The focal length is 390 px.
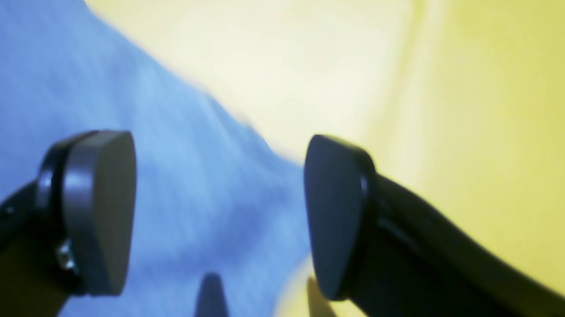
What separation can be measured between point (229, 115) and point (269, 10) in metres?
0.098

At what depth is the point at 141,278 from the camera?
232 millimetres

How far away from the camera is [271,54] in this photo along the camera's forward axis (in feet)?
0.998

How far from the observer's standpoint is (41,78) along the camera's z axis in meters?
0.260

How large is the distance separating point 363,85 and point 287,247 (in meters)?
0.137

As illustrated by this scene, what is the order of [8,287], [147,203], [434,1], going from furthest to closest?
[434,1]
[147,203]
[8,287]

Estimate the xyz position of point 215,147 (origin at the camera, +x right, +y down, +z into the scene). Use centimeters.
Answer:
(-4.7, -0.8, 27.0)

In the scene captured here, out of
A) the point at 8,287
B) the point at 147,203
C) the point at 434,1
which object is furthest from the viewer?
the point at 434,1

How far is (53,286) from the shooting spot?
0.260 ft

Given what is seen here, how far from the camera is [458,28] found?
0.345 meters

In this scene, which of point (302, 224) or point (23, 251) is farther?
point (302, 224)

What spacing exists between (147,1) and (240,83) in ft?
0.332

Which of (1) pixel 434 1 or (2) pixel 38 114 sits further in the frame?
(1) pixel 434 1

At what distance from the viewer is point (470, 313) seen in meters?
0.064

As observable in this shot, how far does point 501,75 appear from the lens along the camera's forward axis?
1.102 feet

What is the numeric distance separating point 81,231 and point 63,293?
0.059ft

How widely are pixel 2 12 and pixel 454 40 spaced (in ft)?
1.159

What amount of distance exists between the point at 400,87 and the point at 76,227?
279 mm

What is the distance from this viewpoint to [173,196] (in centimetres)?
25.2

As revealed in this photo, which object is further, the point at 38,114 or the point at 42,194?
the point at 38,114

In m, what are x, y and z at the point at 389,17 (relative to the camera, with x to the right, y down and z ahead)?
(0.082, -0.112, 0.336)

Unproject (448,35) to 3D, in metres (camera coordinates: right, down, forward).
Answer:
(0.128, -0.096, 0.340)

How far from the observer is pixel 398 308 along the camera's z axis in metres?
0.080
